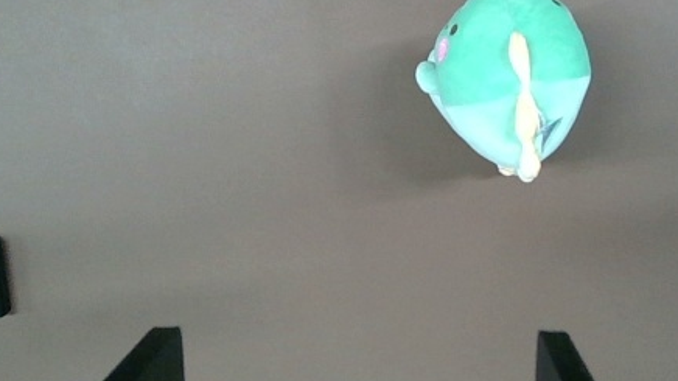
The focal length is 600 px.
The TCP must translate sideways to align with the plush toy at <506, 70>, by 75 millimeters right.
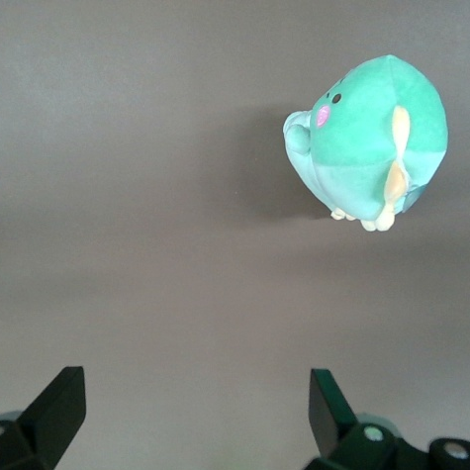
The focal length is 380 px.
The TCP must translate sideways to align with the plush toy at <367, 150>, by 115 millimeters right.
